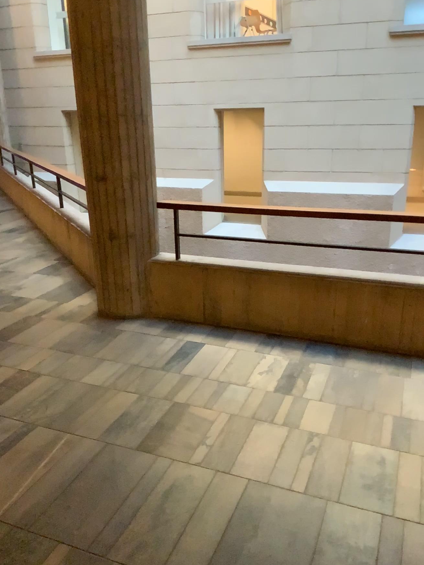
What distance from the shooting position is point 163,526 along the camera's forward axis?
206 cm

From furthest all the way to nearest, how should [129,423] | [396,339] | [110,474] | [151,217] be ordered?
[151,217] > [396,339] > [129,423] > [110,474]

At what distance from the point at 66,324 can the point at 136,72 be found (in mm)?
1935

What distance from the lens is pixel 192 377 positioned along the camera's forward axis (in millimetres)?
3196

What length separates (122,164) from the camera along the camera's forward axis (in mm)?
3714

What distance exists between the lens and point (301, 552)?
6.35 feet

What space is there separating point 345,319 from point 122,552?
2191 millimetres

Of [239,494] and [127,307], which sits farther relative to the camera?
[127,307]

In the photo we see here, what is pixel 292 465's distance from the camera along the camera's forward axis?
7.87ft

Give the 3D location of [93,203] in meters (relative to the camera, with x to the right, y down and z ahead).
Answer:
(-0.88, -0.59, 3.80)

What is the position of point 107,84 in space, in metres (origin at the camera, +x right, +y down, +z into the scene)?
(-0.72, -1.36, 3.54)

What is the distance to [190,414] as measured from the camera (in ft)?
9.26

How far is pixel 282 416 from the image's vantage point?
9.15ft

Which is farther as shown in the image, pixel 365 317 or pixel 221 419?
pixel 365 317

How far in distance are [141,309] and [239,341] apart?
0.89 meters

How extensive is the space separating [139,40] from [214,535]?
10.0 feet

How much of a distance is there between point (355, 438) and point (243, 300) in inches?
57.9

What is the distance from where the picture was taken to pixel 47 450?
8.28 feet

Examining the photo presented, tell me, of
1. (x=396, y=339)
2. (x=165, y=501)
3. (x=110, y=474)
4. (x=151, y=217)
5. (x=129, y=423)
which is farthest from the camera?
(x=151, y=217)

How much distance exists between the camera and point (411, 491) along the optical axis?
2.22 metres

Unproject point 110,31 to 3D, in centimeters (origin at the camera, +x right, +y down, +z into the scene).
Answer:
(-68, -168, 343)

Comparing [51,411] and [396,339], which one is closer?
[51,411]

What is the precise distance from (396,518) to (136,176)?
9.03 ft
